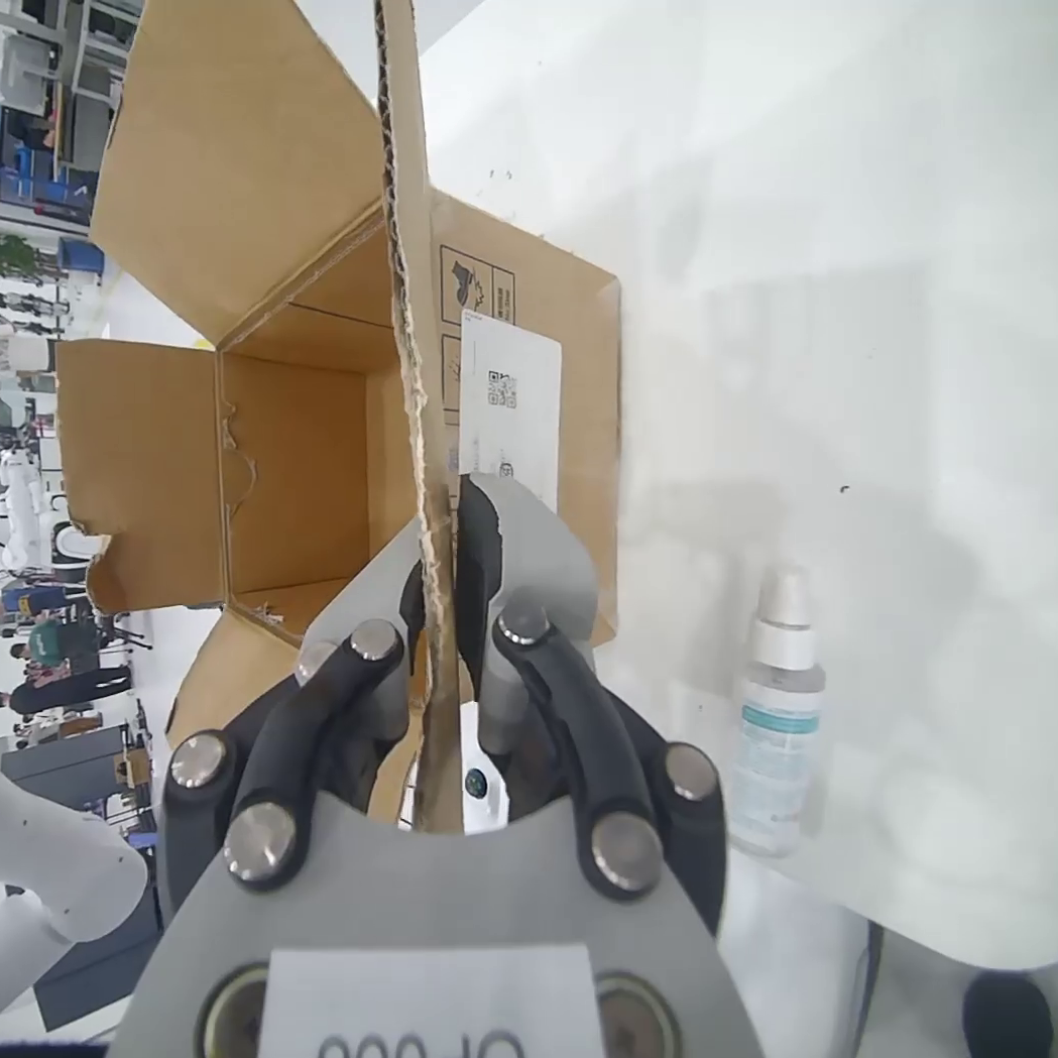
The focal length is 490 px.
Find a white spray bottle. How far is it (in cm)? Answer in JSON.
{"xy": [779, 708], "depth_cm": 22.1}
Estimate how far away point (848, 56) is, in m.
0.201
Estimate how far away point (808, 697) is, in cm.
21.7
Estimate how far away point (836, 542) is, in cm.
22.7
